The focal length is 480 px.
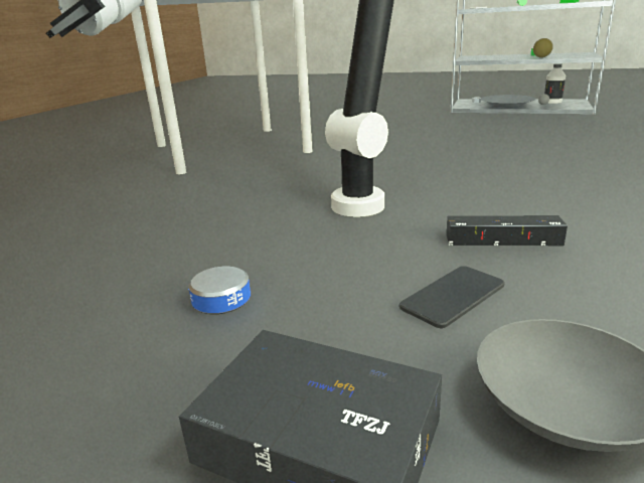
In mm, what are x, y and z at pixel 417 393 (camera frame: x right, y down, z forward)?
(84, 135, 427)

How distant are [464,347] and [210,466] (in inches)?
12.37

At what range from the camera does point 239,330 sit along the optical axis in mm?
631

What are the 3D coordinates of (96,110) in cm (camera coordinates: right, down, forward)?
(-116.2, -67.5, 247.7)

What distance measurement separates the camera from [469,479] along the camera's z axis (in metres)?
0.41

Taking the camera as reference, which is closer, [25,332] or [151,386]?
[151,386]

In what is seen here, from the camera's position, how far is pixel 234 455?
0.41 m

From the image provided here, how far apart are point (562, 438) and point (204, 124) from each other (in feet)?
5.98

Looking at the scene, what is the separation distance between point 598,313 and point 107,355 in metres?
0.63

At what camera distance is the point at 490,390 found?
0.45 metres

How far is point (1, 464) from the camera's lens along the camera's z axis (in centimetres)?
45.4

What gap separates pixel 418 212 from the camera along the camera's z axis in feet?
3.18

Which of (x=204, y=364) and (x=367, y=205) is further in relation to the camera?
(x=367, y=205)

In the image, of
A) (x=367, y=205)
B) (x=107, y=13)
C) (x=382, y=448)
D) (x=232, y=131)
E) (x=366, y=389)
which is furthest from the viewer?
(x=232, y=131)

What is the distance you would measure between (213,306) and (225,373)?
0.671ft

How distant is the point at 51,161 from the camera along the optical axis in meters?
1.53

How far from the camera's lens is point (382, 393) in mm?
429

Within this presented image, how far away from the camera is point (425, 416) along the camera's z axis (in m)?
0.40

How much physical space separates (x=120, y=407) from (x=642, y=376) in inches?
21.09

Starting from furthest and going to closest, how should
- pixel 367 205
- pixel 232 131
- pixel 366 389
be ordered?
1. pixel 232 131
2. pixel 367 205
3. pixel 366 389

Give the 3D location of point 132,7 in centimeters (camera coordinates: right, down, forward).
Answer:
(-26.2, -32.3, 66.4)

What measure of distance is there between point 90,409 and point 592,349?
21.38 inches
